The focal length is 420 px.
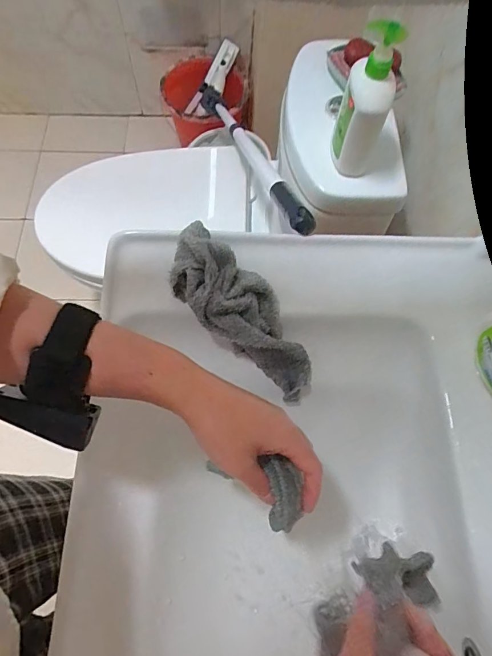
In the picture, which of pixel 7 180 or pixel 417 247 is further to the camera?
pixel 7 180

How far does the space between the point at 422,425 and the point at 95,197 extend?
93.8 cm

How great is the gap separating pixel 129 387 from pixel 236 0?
1.21 m

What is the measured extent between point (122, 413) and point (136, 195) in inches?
32.71

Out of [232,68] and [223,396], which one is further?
[232,68]

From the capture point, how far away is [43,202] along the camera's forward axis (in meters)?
1.03

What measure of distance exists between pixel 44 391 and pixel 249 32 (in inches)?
51.02

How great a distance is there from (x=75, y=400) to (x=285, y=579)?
1.047 feet

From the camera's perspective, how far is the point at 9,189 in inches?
61.94

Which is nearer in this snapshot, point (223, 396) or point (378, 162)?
point (223, 396)

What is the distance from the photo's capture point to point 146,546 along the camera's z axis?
15.67 inches

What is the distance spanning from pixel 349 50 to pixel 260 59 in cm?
77.7

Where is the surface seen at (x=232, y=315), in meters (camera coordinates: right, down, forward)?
(-0.013, -0.012, 0.406)

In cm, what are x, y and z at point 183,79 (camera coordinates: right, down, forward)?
(-19.2, -76.3, 130.3)

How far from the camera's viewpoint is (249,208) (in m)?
0.98

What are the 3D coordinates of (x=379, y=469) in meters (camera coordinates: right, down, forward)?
(0.144, 0.152, 0.456)

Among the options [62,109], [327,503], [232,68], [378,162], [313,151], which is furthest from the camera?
[62,109]

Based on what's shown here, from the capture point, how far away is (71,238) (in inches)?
45.68

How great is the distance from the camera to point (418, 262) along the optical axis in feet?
1.46

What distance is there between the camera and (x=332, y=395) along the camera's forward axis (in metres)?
0.46

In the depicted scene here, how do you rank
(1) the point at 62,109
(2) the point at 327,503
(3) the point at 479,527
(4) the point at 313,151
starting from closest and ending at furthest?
(3) the point at 479,527 → (2) the point at 327,503 → (4) the point at 313,151 → (1) the point at 62,109

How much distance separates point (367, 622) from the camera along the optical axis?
252 mm

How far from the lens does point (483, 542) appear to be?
15.82 inches
